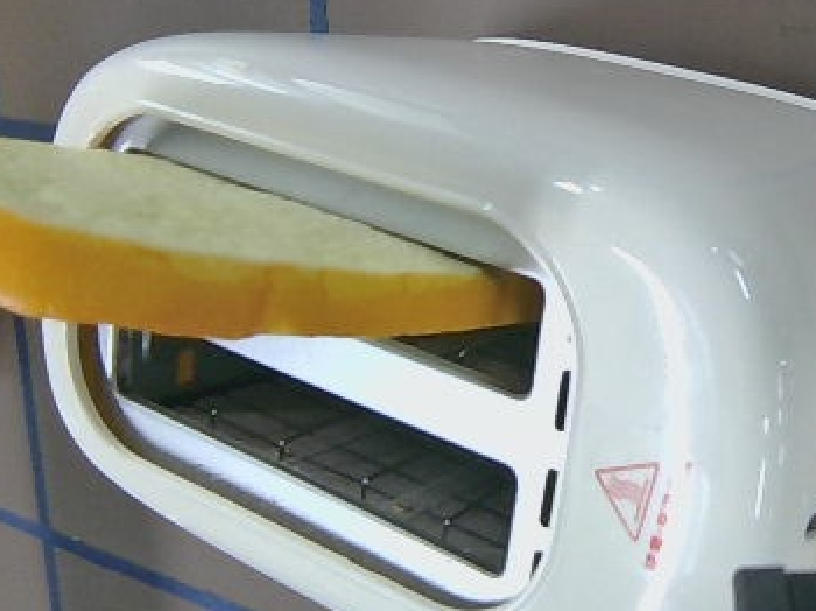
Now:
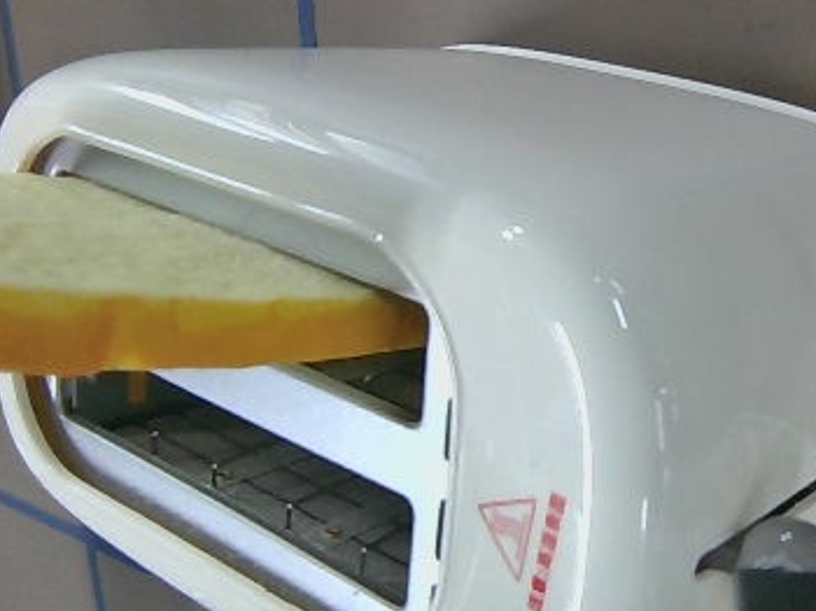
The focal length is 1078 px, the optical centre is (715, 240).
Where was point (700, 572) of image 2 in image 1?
[809, 532]
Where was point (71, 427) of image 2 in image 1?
[126, 405]
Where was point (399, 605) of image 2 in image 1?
[495, 571]
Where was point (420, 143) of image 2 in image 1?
[536, 127]
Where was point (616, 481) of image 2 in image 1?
[742, 445]
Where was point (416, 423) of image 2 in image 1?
[523, 394]
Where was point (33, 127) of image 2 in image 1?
[107, 103]
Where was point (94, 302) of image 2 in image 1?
[255, 269]
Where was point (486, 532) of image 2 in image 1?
[602, 497]
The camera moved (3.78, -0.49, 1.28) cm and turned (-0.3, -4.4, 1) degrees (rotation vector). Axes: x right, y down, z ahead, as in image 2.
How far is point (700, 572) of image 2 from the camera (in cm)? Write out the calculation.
Match in image 1: (809, 532)
Lens distortion: small
Without the rotation = (809, 532) rotated by (0.3, 4.4, -1) degrees = (898, 526)
Shift in x = 898 - 700 = 198 px
Pixels from centre = 898 - 715 = 183 px
Depth = (focal length * move right - pixels from centre * move ahead) / shift = (1078 * 3.78 - 183 * 1.28) / 198 = (4074.84 - 234.24) / 198 = 3840.6 / 198 = 19.4 cm
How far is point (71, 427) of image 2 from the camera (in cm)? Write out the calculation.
Match in image 1: (126, 405)
Lens distortion: small
Without the rotation = (126, 405) rotated by (0.3, 4.4, -1) degrees = (233, 402)
Shift in x = 233 - 71 = 162 px
Pixels from centre = 233 - 715 = -482 px
Depth = (focal length * move right - pixels from centre * move ahead) / shift = (1078 * 3.78 - (-482) * 1.28) / 162 = (4074.84 - (-616.96)) / 162 = 4691.8 / 162 = 29.0 cm
